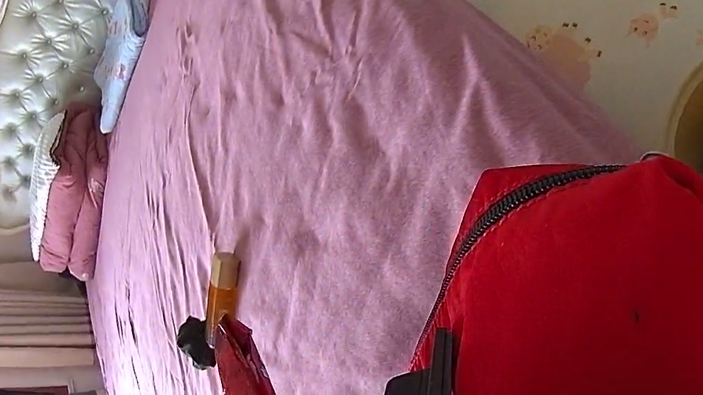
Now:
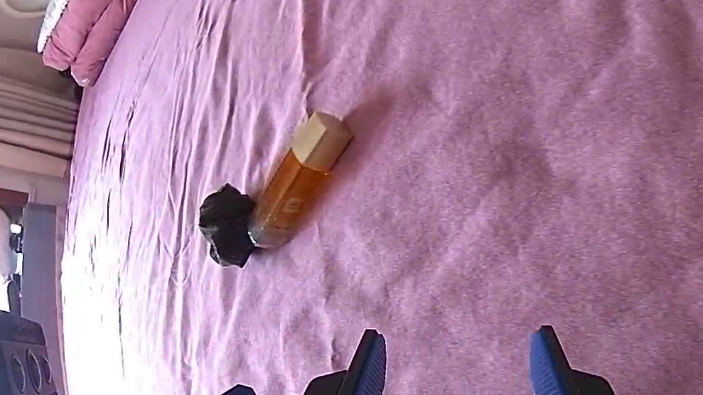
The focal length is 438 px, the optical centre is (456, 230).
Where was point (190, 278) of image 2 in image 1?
[195, 392]
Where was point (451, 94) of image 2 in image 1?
[269, 216]
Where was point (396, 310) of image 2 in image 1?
[281, 356]
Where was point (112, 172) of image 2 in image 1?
[129, 342]
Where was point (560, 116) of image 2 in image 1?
[312, 206]
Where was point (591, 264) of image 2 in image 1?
[341, 287]
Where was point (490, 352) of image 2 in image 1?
[320, 359]
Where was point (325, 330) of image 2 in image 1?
hidden
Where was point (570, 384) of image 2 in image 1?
on the gripper
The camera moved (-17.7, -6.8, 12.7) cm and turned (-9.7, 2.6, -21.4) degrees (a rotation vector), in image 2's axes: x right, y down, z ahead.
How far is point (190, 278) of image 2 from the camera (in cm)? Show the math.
Match in image 1: (195, 392)
Lens distortion: too large to triangulate
Estimated depth ≈ 45.0 cm
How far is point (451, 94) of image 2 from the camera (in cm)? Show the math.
Match in image 1: (269, 216)
Lens distortion: too large to triangulate
Estimated depth ≈ 27.4 cm
